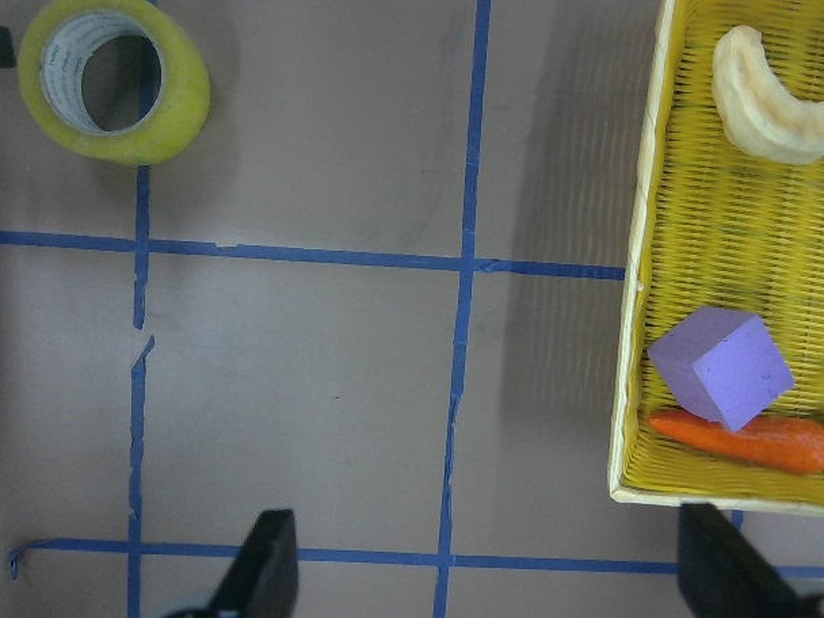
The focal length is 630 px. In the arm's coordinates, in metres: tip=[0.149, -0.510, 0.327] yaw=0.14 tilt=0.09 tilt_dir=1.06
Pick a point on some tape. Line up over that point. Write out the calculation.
Tape: at (86, 18)
Where the gripper would land: (433, 355)
Offset right in the image ≈ -0.227 m
Offset up in the image ≈ 0.236 m
Image right, in the arm's axes = (cos(yaw), sin(yaw)) = (cos(0.14), sin(0.14)) = (0.990, 0.140)
Image up, in the arm's axes = (-sin(yaw), cos(yaw)) = (-0.140, 0.990)
Move = offset right · image right + offset up · image up = -0.227 · (0.990, 0.140) + 0.236 · (-0.140, 0.990) = (-0.258, 0.202) m
New position = tip + move = (0.149, -0.510) + (-0.258, 0.202) = (-0.109, -0.308) m
Distance to move = √((-0.258)² + 0.202²) = 0.328 m
Lined up before moving (within 0.02 m)? 0.328 ≥ 0.02, so no
